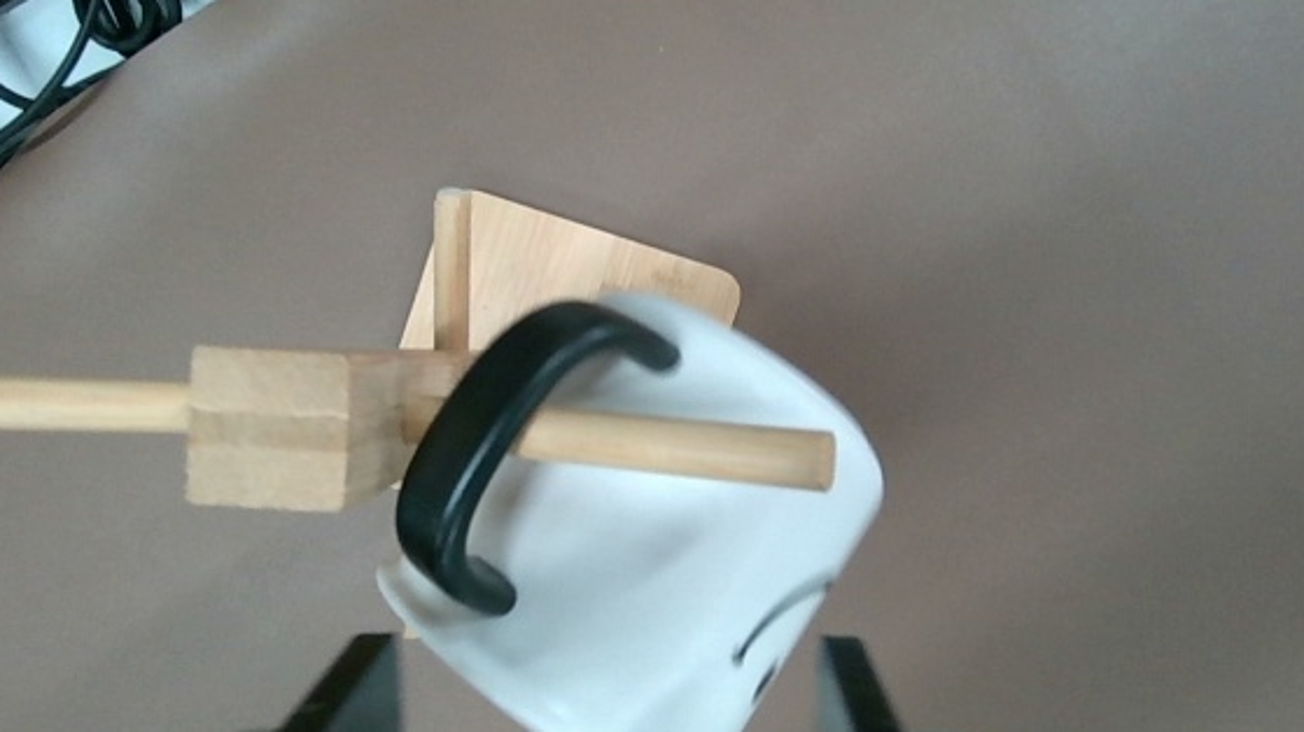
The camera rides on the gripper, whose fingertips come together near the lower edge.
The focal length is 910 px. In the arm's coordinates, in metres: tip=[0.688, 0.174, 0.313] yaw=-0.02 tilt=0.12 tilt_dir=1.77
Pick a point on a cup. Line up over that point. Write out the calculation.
Cup: pixel (658, 604)
Going straight down, the gripper lands at: (618, 664)
Offset right in the picture: about 0.008 m
Offset up in the picture: about 0.012 m
Picture right, in the arm's axes = (cos(yaw), sin(yaw)) = (cos(-0.02), sin(-0.02)) = (1.000, -0.020)
Picture up, in the arm's axes = (-sin(yaw), cos(yaw)) = (0.020, 1.000)
Move = offset right * picture right + offset up * picture up = 0.008 * (1.000, -0.020) + 0.012 * (0.020, 1.000) = (0.008, 0.012) m
New position = tip + move = (0.688, 0.174) + (0.008, 0.012) = (0.696, 0.186) m
Distance to move = sqrt(0.008^2 + 0.012^2) = 0.014 m
Lined up already (within 0.02 m)? 0.014 < 0.02, so yes
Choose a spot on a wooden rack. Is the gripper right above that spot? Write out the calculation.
Wooden rack: pixel (283, 418)
Going straight down, the gripper lands at: (618, 664)
Offset right in the picture: about -0.045 m
Offset up in the picture: about 0.053 m
Picture right, in the arm's axes = (cos(yaw), sin(yaw)) = (cos(-0.02), sin(-0.02)) = (1.000, -0.020)
Picture up, in the arm's axes = (-sin(yaw), cos(yaw)) = (0.020, 1.000)
Move = offset right * picture right + offset up * picture up = -0.045 * (1.000, -0.020) + 0.053 * (0.020, 1.000) = (-0.044, 0.054) m
New position = tip + move = (0.688, 0.174) + (-0.044, 0.054) = (0.644, 0.228) m
Distance to move = sqrt((-0.044)^2 + 0.054^2) = 0.070 m
Lined up (within 0.02 m)? 0.070 >= 0.02, so no
